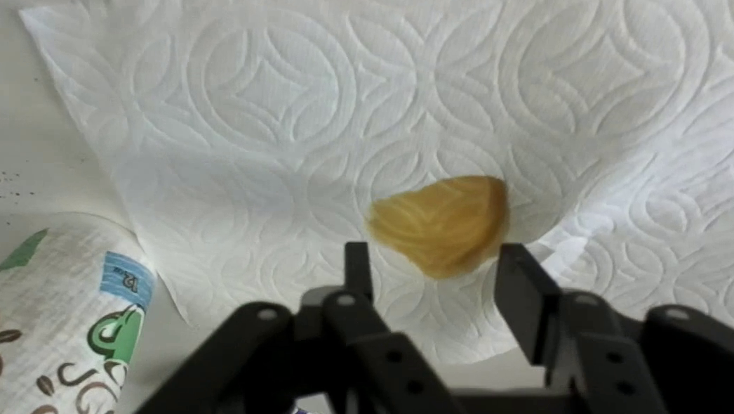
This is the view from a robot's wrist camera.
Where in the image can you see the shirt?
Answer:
I can't find the shirt in this picture.
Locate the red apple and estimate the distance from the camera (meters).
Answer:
This photo doesn't show any red apple.
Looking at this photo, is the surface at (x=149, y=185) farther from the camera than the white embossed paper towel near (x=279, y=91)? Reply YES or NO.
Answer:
YES
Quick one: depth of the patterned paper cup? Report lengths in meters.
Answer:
The distance from the camera to the patterned paper cup is 0.174 m.
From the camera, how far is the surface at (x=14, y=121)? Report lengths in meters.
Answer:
Seen from the camera, the surface at (x=14, y=121) lies at a depth of 0.200 m.
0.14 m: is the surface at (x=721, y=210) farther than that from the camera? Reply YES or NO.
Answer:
YES
